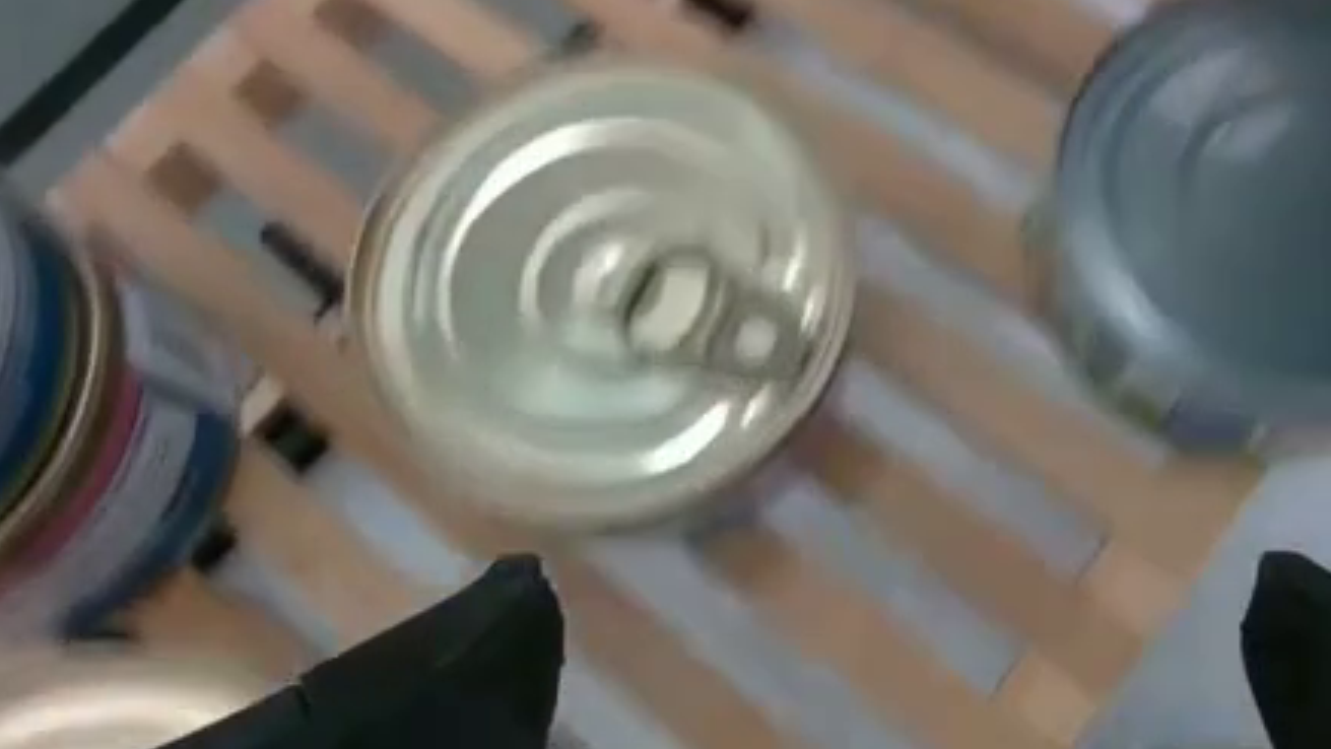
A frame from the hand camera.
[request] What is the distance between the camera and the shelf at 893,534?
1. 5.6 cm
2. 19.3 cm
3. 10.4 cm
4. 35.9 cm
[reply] 2. 19.3 cm
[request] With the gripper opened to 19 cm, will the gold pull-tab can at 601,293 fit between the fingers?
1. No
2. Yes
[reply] 2. Yes
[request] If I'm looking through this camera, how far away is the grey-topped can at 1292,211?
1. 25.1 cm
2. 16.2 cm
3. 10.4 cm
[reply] 2. 16.2 cm
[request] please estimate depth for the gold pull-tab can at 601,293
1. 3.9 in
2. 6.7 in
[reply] 2. 6.7 in
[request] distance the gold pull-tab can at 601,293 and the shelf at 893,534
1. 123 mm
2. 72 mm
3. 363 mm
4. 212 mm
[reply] 2. 72 mm
